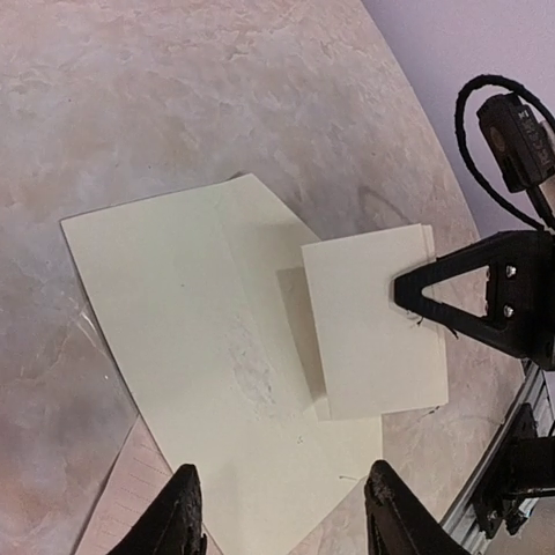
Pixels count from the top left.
How far apart are the jaw tips and the paper located at (384,359)? Answer in cm.

13.6 cm.

